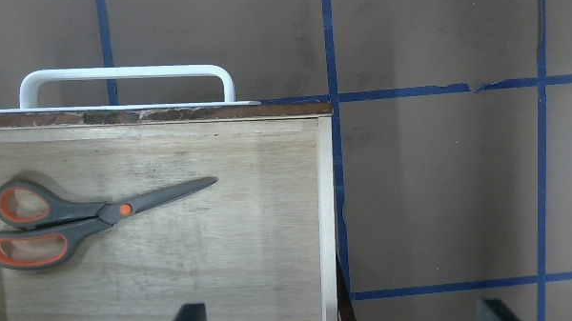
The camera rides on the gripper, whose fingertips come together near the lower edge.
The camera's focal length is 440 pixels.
Centering the tool tip on the handle at (34,80) calls for a sideways translation of 22 cm left.
In the gripper's forward direction, the gap from the tips to the handle at (34,80) measures 19 cm.
